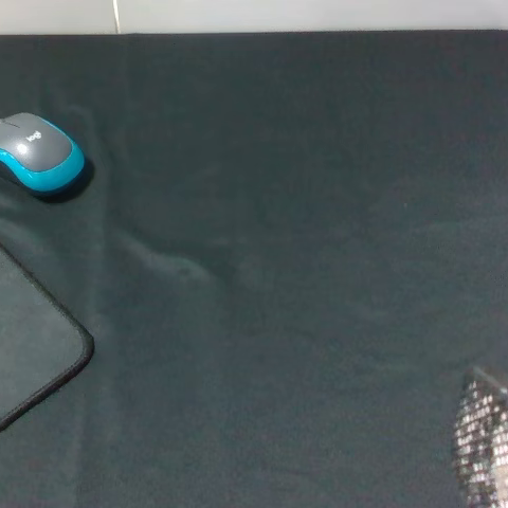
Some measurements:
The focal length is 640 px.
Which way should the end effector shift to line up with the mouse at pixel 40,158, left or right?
left

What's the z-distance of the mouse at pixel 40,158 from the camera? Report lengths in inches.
18.3

